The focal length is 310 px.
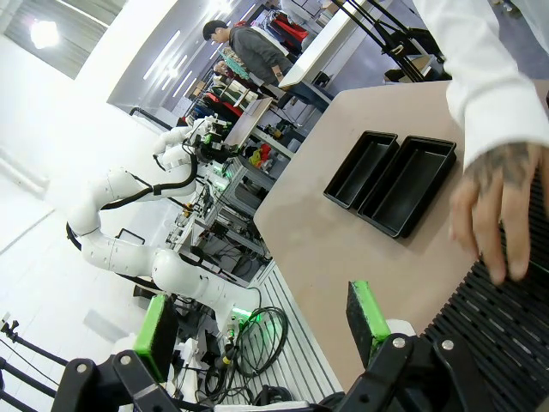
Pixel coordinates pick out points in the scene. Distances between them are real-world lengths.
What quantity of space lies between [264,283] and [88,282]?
10.139 feet

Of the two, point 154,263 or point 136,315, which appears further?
point 136,315

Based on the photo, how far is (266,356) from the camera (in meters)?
0.877

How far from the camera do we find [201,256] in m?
2.864

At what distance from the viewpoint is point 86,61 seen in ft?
10.527

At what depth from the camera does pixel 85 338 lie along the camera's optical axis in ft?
8.556

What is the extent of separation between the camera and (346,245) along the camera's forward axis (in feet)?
2.001

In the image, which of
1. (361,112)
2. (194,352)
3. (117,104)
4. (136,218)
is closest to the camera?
(361,112)

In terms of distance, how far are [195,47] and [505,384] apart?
693.2 cm

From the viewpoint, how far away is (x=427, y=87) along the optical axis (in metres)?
0.629

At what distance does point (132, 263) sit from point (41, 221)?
3.533m

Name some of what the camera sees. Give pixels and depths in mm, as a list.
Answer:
- trays (410, 184): 532 mm
- rack (506, 318): 255 mm

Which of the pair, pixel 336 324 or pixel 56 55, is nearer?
pixel 336 324

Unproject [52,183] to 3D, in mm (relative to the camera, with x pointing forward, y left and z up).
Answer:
(3548, 3107, 423)

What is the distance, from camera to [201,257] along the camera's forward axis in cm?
280.0

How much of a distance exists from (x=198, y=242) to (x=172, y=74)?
4268mm

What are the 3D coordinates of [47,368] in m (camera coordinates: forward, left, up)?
(1.929, 1.976, -1.341)

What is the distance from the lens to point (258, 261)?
307.1cm
